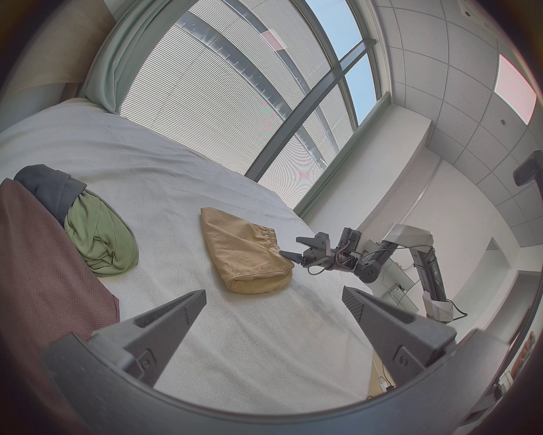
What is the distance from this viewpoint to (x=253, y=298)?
27.7cm

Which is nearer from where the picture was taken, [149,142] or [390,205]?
[149,142]

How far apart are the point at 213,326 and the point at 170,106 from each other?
1.20 m

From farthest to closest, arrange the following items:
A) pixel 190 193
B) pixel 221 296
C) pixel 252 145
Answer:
pixel 252 145 → pixel 190 193 → pixel 221 296

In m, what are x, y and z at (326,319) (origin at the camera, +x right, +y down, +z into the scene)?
(0.161, 0.295, 0.358)

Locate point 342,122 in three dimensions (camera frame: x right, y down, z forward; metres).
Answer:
(0.973, -1.304, 1.672)

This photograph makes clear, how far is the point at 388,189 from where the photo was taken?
5.425ft

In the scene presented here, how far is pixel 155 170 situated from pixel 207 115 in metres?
0.81

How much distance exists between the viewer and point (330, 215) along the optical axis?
6.734 feet

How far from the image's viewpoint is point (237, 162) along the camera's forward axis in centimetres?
136.8

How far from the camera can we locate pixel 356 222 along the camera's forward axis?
6.097ft

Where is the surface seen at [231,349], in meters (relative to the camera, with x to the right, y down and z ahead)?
(-0.058, 0.192, 0.166)

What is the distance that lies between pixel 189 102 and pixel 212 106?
181mm

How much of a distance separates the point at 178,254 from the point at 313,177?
2070 mm

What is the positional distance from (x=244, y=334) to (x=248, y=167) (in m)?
1.49

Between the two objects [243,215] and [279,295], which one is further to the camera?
[243,215]

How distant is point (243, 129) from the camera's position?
1.17 m

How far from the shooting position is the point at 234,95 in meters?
0.91

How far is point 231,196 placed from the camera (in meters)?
0.67

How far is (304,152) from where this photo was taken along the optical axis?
65.14 inches

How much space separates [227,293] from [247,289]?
0.04 m

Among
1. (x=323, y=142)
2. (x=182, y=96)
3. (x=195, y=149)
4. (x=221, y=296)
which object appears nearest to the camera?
(x=221, y=296)

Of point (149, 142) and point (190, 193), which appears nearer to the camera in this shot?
point (190, 193)
